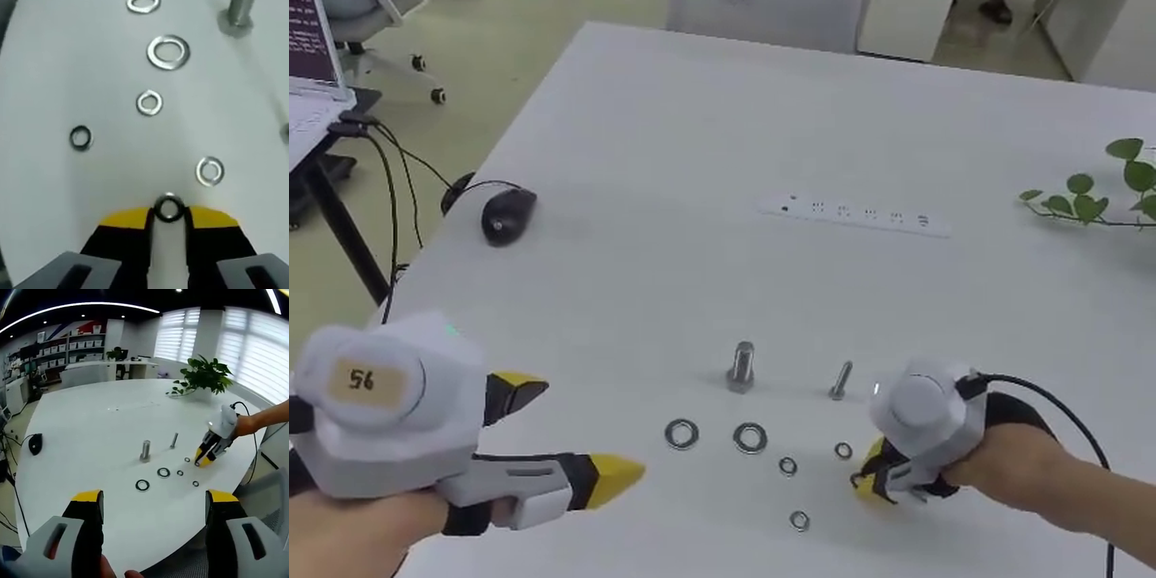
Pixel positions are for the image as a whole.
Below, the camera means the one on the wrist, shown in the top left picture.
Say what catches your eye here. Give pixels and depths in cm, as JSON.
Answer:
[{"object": "small washer", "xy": [170, 210], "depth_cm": 12.7}]

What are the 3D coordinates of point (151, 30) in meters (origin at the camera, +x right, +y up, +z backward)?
(0.005, 0.100, -0.163)

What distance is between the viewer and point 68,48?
0.169 metres

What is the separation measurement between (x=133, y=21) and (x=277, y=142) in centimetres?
16.2

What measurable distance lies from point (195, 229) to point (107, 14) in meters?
0.200

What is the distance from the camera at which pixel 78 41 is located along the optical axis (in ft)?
0.557

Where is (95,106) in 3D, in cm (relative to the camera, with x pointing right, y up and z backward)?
(-3.7, 2.8, -15.1)

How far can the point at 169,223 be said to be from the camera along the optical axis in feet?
0.412

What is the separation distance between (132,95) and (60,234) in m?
0.116

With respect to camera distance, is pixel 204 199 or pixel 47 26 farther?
pixel 47 26

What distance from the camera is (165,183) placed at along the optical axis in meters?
0.132

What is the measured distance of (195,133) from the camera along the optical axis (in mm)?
137

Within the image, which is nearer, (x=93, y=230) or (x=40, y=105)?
(x=93, y=230)

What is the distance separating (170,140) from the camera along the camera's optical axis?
0.138 meters

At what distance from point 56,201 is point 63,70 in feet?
0.358

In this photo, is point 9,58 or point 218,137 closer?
point 218,137

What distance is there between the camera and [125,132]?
14.3 centimetres

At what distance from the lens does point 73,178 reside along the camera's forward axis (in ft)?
0.459
